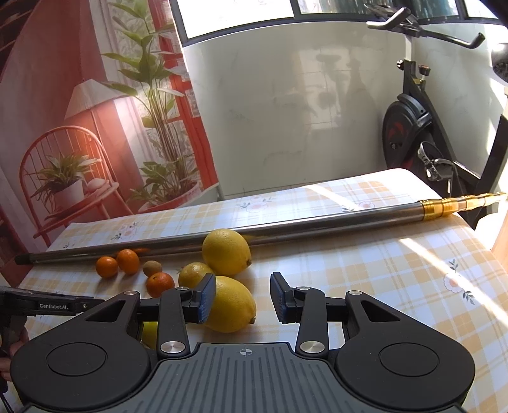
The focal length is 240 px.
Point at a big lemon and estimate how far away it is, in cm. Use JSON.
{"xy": [226, 253], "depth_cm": 27.0}
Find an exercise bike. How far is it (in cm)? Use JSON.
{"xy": [411, 146], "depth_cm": 81.6}
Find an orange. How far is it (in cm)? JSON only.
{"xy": [161, 281], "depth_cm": 27.5}
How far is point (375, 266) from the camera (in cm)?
24.6
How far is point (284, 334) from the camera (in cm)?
21.2
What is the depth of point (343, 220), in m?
0.30
